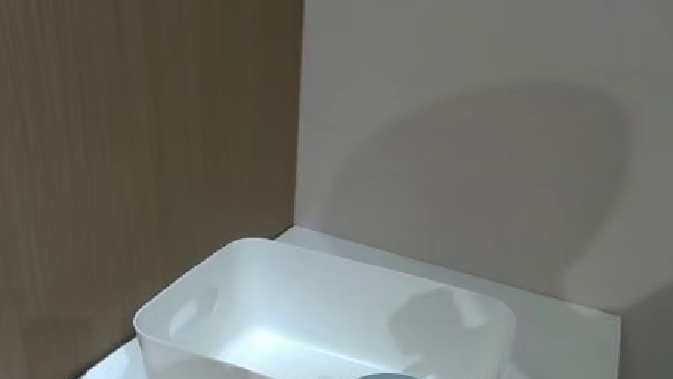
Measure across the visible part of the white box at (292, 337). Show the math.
True size ~ 29.4 cm
Edges: (149, 375), (474, 291)
Apparent size = sqrt((474 - 149)**2 + (375 - 291)**2) = 336 px
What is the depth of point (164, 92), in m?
0.586
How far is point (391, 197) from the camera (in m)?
0.831
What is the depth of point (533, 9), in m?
0.666
